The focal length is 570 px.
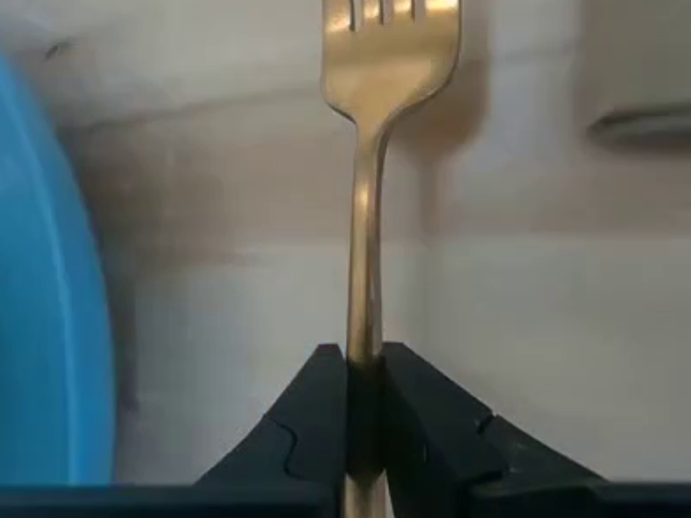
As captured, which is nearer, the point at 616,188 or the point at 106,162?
the point at 616,188

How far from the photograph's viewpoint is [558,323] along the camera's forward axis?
0.361 ft

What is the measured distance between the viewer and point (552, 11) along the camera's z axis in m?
0.110

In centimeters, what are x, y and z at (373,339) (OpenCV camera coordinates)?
(0.5, 1.5, 10.4)

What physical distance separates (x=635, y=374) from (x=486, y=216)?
3.9 centimetres

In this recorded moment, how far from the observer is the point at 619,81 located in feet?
0.337

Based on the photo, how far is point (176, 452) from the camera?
0.146 meters

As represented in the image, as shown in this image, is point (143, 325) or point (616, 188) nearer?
point (616, 188)

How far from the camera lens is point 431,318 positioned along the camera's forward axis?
0.119 meters

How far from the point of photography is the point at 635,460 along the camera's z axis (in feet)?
0.344

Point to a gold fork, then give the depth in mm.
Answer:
[368, 141], 108 mm

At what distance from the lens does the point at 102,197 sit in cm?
15.6

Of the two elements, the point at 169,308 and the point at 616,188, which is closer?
the point at 616,188

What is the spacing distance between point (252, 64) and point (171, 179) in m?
0.036

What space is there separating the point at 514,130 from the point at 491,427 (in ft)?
0.205

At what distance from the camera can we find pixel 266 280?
5.31 inches

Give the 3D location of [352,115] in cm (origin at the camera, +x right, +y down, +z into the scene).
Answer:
(0.1, -2.7, 10.9)

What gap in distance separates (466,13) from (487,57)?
10 mm
